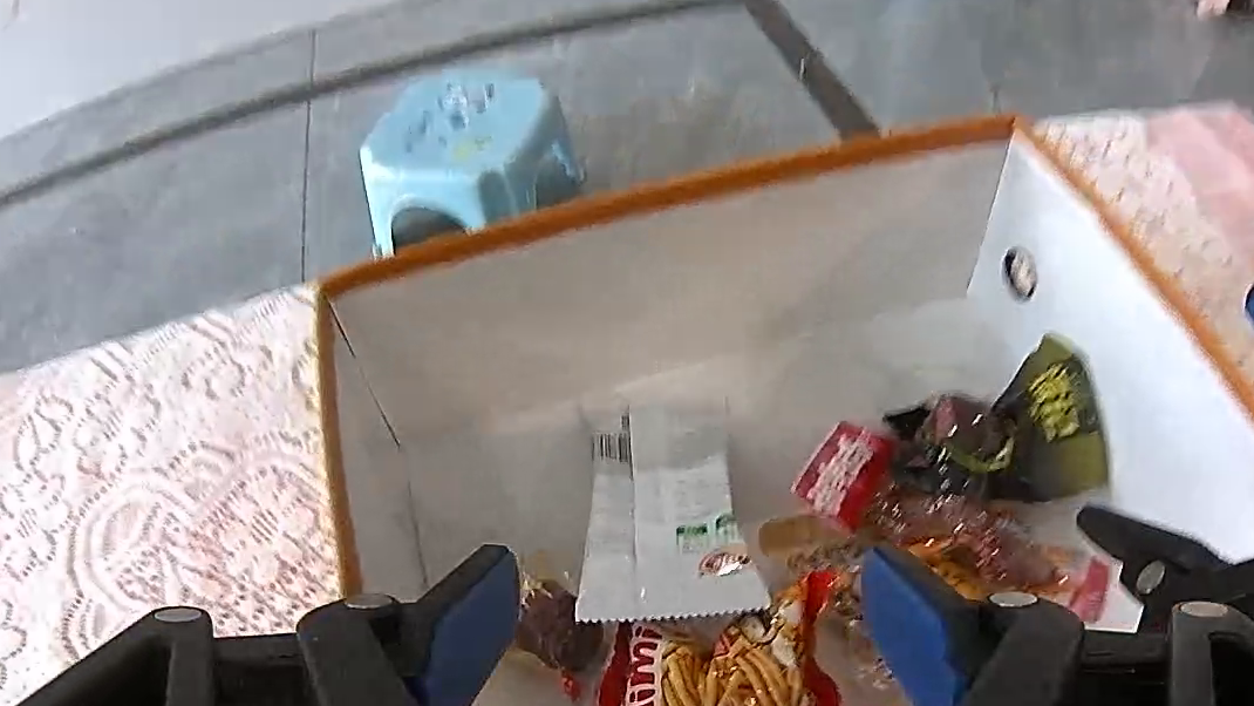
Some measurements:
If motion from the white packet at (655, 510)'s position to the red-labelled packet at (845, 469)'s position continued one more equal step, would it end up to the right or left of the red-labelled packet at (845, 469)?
right
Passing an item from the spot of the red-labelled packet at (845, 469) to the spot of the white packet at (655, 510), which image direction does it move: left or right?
left
